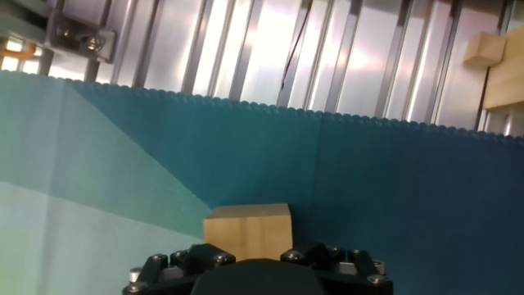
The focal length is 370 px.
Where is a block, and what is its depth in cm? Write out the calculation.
Position in the image: (246, 229)
Endpoints: (205, 234), (291, 231)
Span in pixels = sqrt((291 - 205)^2 + (234 - 231)^2) = 86 px
Physical span: about 5.7 cm
Depth = focal length * physical span / span in pixels = 370 * 5.7 / 86 = 24.5 cm
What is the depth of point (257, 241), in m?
0.243
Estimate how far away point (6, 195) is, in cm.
30.5
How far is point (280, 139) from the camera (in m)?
0.303
